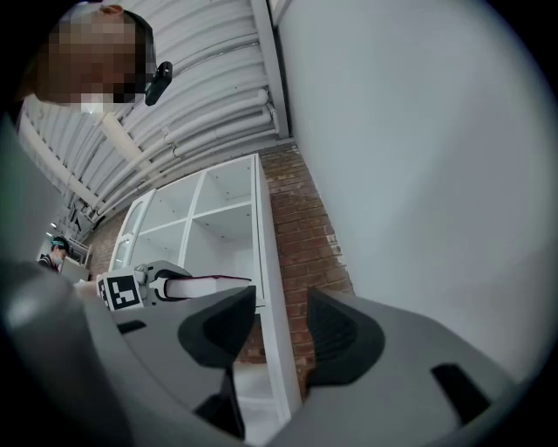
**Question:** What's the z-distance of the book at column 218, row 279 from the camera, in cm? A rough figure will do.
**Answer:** 26 cm.

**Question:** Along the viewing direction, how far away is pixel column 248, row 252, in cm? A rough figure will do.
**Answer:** 63 cm.

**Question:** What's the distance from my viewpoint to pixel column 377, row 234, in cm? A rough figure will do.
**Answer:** 32 cm.

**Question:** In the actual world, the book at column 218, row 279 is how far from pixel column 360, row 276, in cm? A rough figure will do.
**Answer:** 49 cm.

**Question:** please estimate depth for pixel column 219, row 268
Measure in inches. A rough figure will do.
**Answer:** 23 in.

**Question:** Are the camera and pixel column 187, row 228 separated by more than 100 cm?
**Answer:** No.

